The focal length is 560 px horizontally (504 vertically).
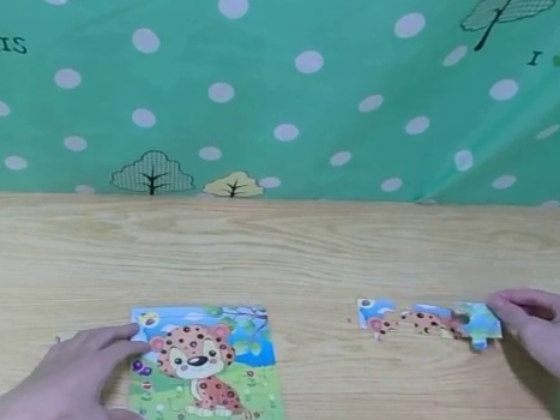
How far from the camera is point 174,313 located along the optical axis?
0.59m

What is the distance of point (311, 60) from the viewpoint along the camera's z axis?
0.55m

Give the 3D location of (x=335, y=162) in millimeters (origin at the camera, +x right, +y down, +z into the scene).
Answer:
(63, -64, 700)

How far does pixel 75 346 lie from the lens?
49.7cm

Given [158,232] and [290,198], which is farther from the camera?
[290,198]

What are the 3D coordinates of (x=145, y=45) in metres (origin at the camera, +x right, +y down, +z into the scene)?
(-0.126, -0.173, 0.518)

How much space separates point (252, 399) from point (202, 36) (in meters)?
0.38

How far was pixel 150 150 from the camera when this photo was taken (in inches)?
24.95

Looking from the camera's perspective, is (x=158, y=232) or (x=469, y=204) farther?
(x=469, y=204)

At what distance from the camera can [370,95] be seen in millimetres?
606

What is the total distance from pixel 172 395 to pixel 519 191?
53.5 centimetres

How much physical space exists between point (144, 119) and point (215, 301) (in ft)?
0.77

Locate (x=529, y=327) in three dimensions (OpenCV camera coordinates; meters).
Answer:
(0.233, 0.126, 0.598)

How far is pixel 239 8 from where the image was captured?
500mm

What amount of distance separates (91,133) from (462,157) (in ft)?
1.44

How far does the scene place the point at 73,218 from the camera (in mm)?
670

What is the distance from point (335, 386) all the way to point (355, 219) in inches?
10.23

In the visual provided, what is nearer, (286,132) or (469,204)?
(286,132)

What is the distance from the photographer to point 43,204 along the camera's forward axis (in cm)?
68.0

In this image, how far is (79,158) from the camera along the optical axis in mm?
633

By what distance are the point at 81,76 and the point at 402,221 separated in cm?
45.1
